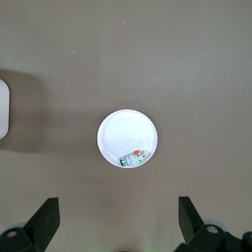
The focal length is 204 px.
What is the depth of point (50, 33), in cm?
59.4
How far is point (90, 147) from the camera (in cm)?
65.1
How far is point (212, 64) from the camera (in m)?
0.591
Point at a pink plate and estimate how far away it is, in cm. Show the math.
Pixel: (120, 134)
Edge pixels: (97, 138), (157, 138)
Size in the image = 157 - 97 = 60 px
Real size: about 18.6 cm
Distance = focal length * real size / size in the image = 204 * 18.6 / 60 = 63.2 cm
